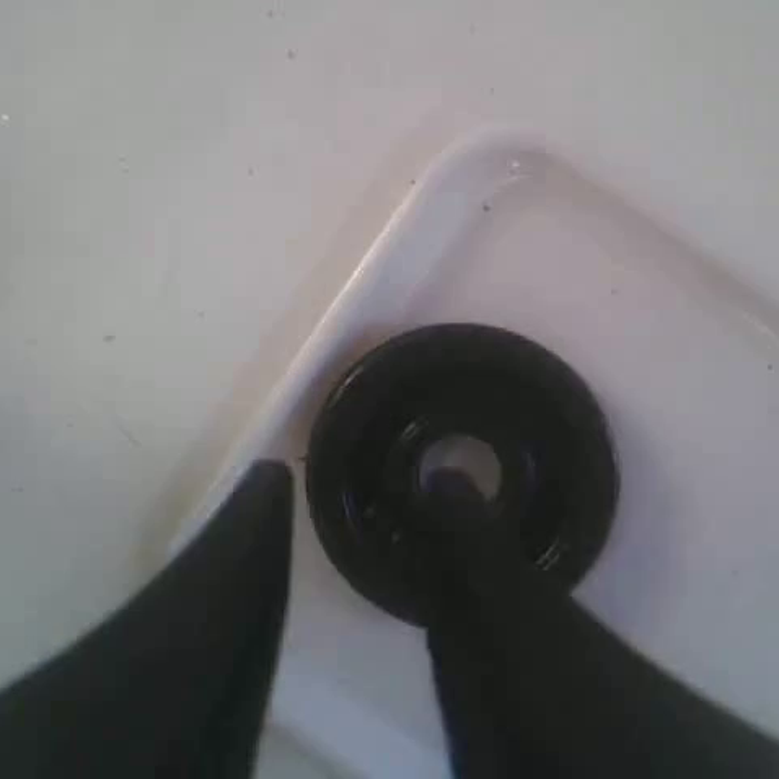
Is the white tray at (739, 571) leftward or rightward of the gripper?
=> Right
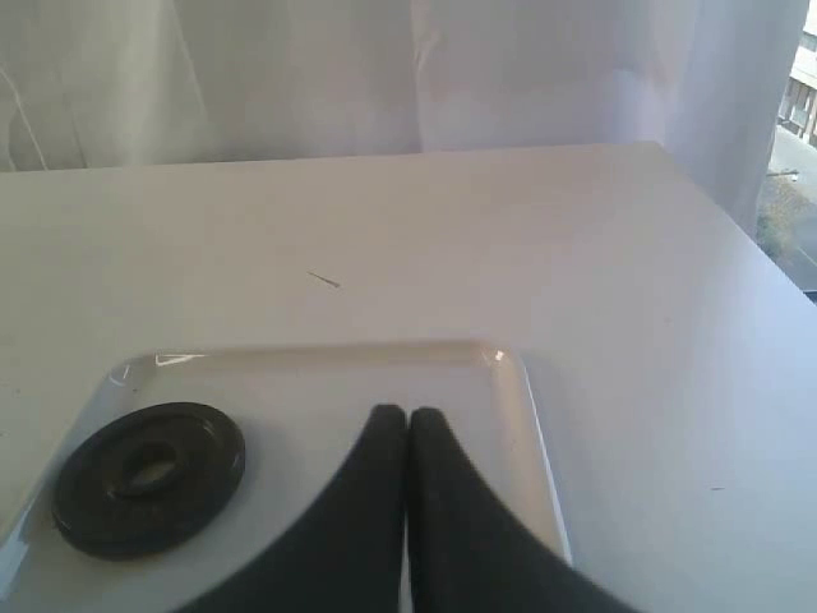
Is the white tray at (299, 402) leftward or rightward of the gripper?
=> Left
